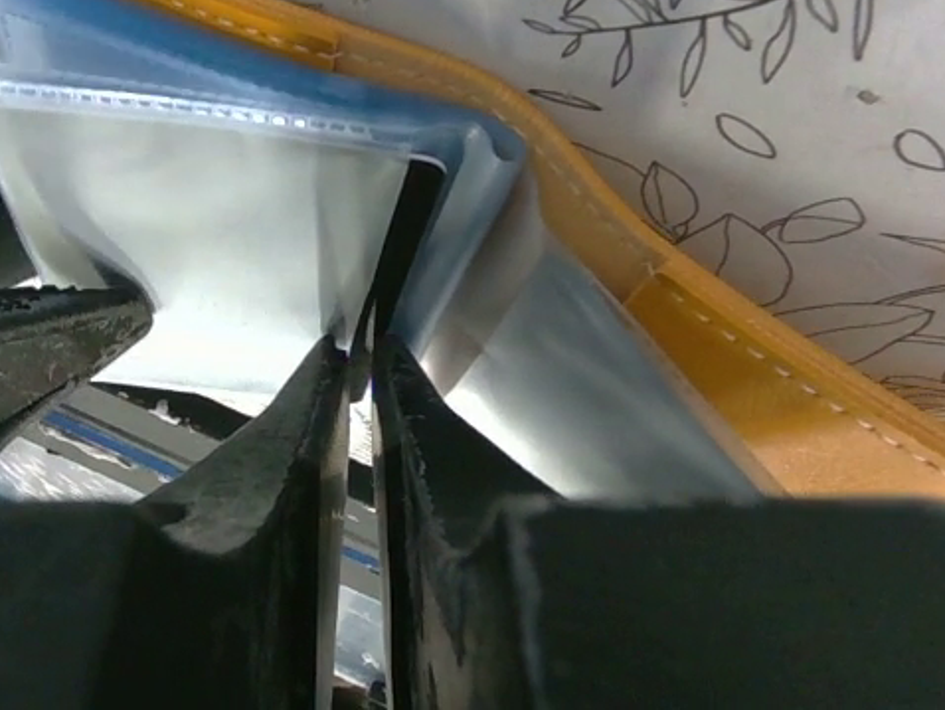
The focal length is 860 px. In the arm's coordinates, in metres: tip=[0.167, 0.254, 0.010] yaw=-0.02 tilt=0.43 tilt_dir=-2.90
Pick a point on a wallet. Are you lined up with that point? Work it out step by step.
Wallet: at (835, 438)
Spot straight below the gripper: (359, 350)
Gap right in the picture ≈ 0.065 m
Gap up in the picture ≈ 0.033 m (measured parallel to the ground, though from here the point appears below the landing spot)
Picture right, in the arm's axes = (cos(yaw), sin(yaw)) = (cos(-0.02), sin(-0.02)) = (1.000, -0.020)
Picture up, in the arm's axes = (-sin(yaw), cos(yaw)) = (0.020, 1.000)
Move = gap right * picture right + gap up * picture up = 0.065 * (1.000, -0.020) + 0.033 * (0.020, 1.000) = (0.066, 0.032) m
New position = tip + move = (0.167, 0.254) + (0.066, 0.032) = (0.233, 0.286) m
Distance to move = sqrt(0.066^2 + 0.032^2) = 0.073 m
Lined up (within 0.02 m)? 0.073 >= 0.02, so no
